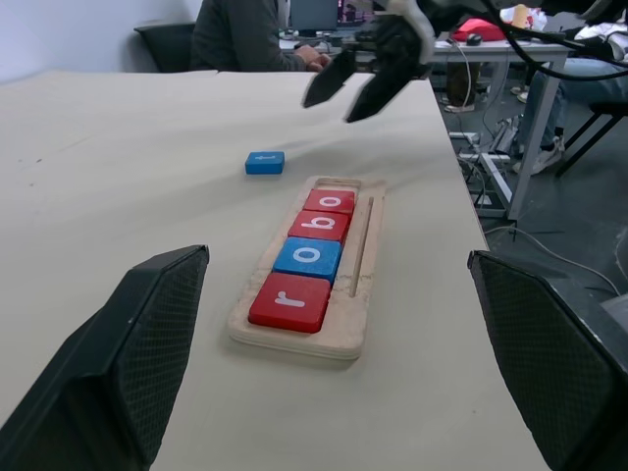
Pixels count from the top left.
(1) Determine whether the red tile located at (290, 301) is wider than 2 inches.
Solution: no
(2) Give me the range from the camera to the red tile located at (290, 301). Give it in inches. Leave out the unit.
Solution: 6.5
